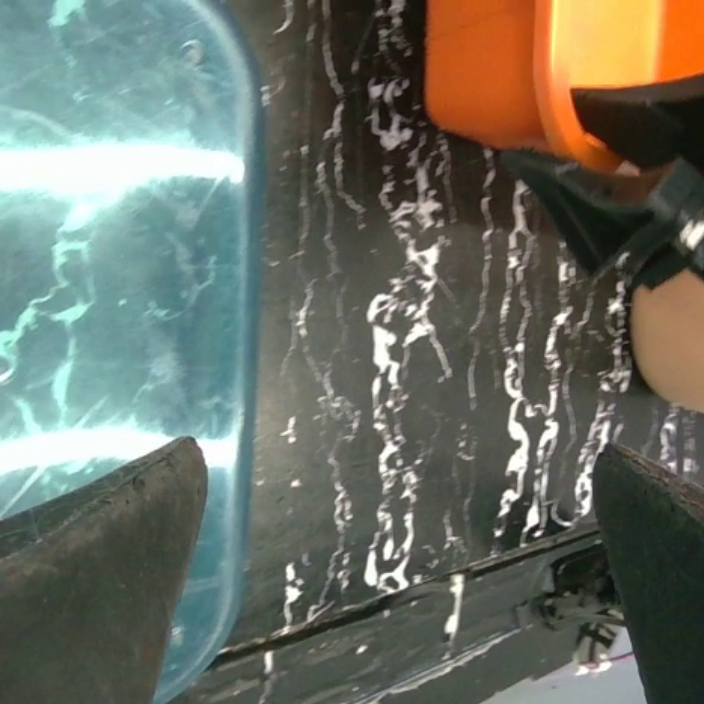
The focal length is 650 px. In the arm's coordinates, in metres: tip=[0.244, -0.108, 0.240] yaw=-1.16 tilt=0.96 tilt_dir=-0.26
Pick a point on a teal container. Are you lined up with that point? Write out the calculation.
Teal container: pixel (21, 154)
Where the gripper would land if lowered vertically: (94, 342)
Offset right in the image ≈ -0.025 m
Offset up in the image ≈ 0.086 m
Image right, in the arm's axes = (cos(yaw), sin(yaw)) = (cos(-1.16), sin(-1.16)) = (0.399, -0.917)
Image up, in the arm's axes = (-sin(yaw), cos(yaw)) = (0.917, 0.399)
Move = offset right × image right + offset up × image up = -0.025 × (0.399, -0.917) + 0.086 × (0.917, 0.399) = (0.069, 0.057) m
New position = tip + move = (0.244, -0.108) + (0.069, 0.057) = (0.313, -0.051) m
Length of the move = √(0.069² + 0.057²) = 0.089 m
Lined up (within 0.02 m)? 0.089 ≥ 0.02, so no
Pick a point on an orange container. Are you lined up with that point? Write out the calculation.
Orange container: pixel (519, 52)
Where the gripper would land if lowered vertically: (94, 342)
Offset right in the image ≈ 0.162 m
Offset up in the image ≈ 0.137 m
Image right, in the arm's axes = (cos(yaw), sin(yaw)) = (cos(-1.16), sin(-1.16)) = (0.399, -0.917)
Image up, in the arm's axes = (-sin(yaw), cos(yaw)) = (0.917, 0.399)
Move = offset right × image right + offset up × image up = 0.162 × (0.399, -0.917) + 0.137 × (0.917, 0.399) = (0.190, -0.094) m
New position = tip + move = (0.244, -0.108) + (0.190, -0.094) = (0.434, -0.202) m
Length of the move = √(0.190² + (-0.094)²) = 0.212 m
Lined up (within 0.02 m)? 0.212 ≥ 0.02, so no
